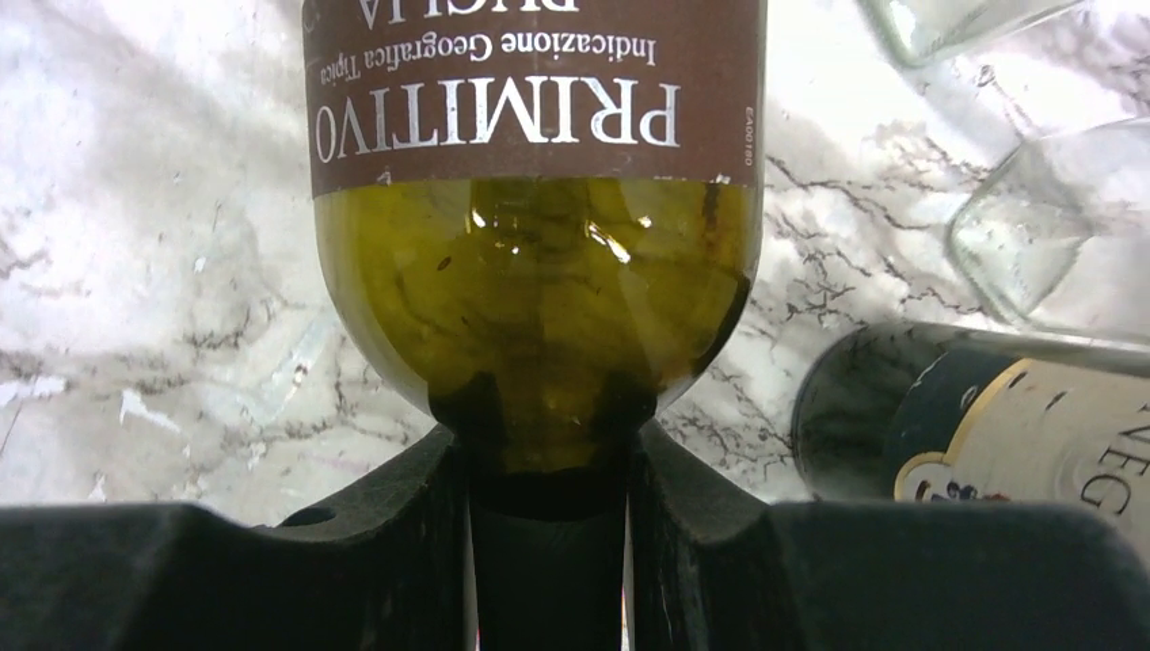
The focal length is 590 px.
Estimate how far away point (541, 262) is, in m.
0.07
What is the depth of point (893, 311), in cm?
20.6
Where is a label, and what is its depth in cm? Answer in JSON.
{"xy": [468, 88], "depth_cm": 6.6}
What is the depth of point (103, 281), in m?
0.16
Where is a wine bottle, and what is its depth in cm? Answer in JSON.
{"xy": [533, 128], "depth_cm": 6.6}
